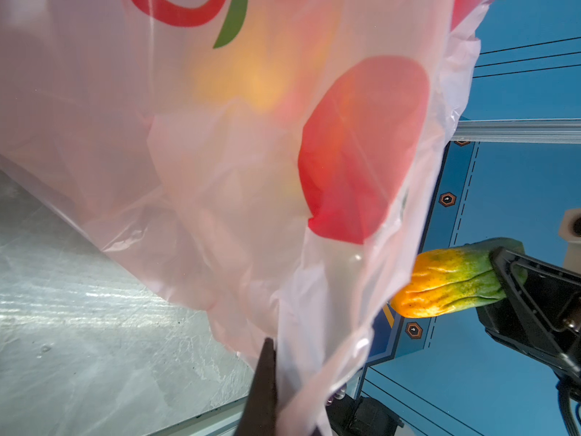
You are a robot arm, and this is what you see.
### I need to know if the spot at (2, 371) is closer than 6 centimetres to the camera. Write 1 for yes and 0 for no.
0

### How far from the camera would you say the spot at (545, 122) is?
65.1 centimetres.

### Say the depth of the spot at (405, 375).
The depth is 74.8 centimetres.

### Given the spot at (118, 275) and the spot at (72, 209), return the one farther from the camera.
Farther: the spot at (118, 275)

